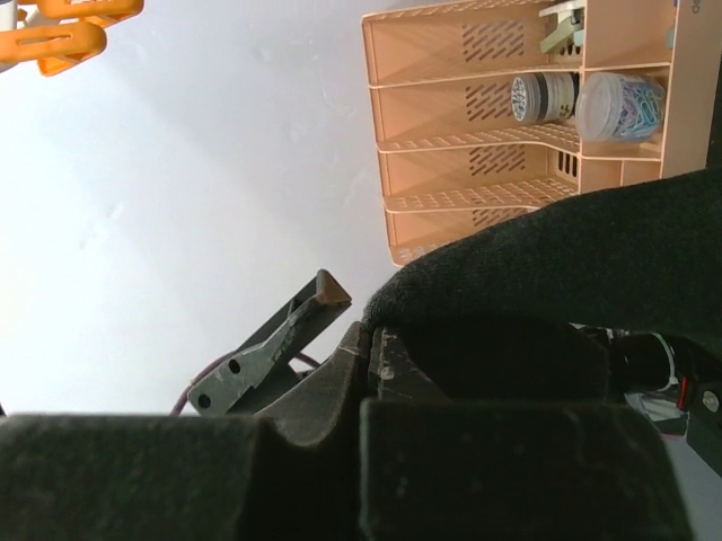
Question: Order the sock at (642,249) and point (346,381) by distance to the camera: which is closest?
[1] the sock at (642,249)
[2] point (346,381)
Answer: [2] point (346,381)

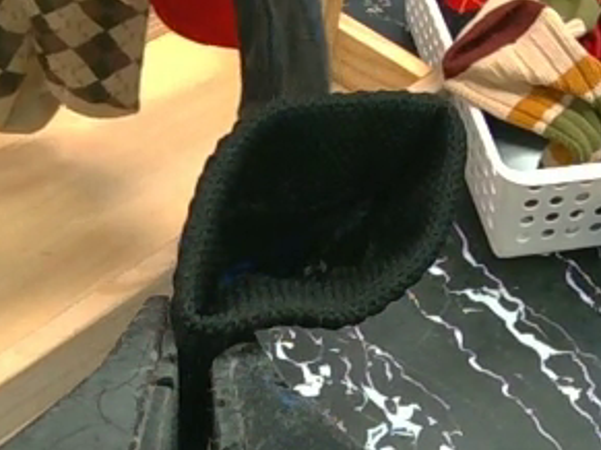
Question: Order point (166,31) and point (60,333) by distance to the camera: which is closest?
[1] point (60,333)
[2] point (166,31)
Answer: [1] point (60,333)

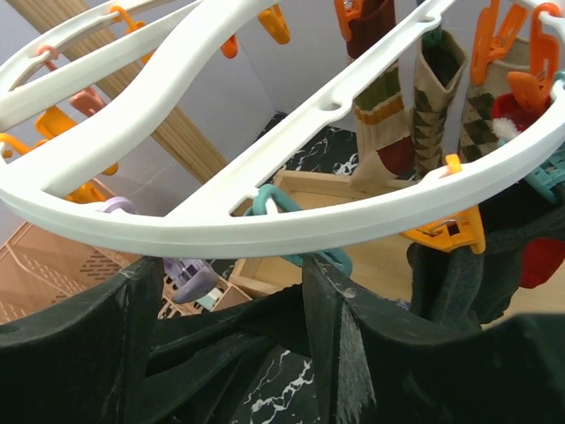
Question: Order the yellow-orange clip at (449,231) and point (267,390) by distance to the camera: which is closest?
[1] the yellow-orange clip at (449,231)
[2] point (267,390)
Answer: [1] the yellow-orange clip at (449,231)

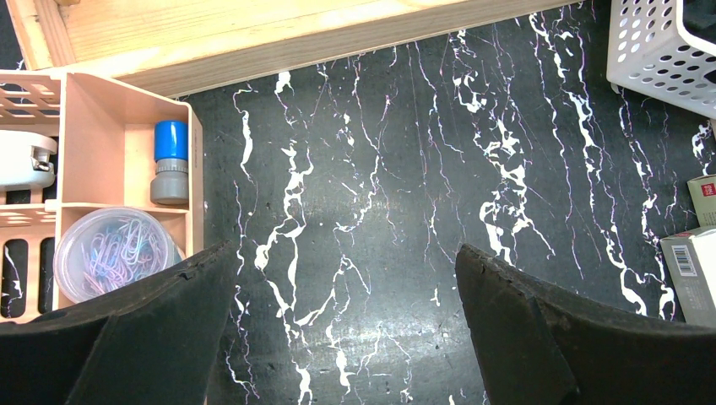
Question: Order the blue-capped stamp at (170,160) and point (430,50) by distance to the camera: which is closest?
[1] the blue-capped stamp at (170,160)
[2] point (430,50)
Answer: [1] the blue-capped stamp at (170,160)

